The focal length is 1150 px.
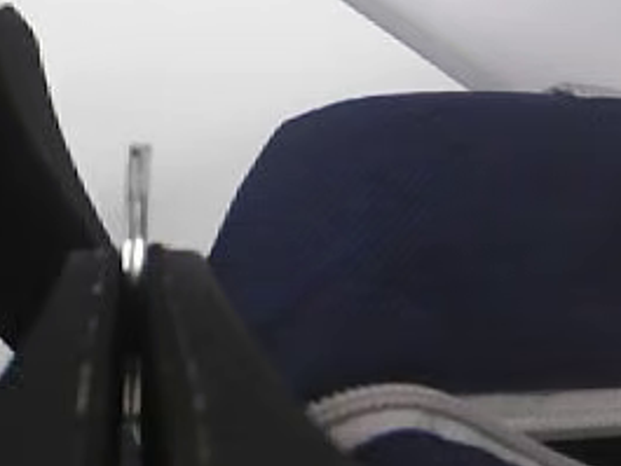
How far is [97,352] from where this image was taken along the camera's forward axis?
94 mm

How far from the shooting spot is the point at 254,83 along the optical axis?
25.75 inches

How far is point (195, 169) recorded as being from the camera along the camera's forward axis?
60.1cm

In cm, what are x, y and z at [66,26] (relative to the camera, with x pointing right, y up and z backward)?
(-15.1, 12.8, -70.0)

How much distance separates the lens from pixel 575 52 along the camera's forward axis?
628 mm

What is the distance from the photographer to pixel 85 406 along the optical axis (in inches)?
3.40

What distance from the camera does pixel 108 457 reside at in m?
0.09

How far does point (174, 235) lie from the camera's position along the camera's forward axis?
56.6 cm

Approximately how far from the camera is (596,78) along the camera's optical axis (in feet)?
2.05

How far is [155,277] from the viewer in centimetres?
10.7
